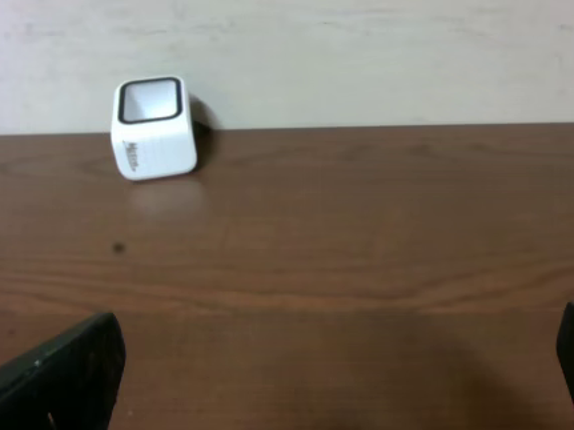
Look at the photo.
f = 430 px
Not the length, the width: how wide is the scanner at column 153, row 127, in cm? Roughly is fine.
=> About 9 centimetres
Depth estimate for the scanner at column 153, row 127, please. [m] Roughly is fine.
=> About 0.48 metres
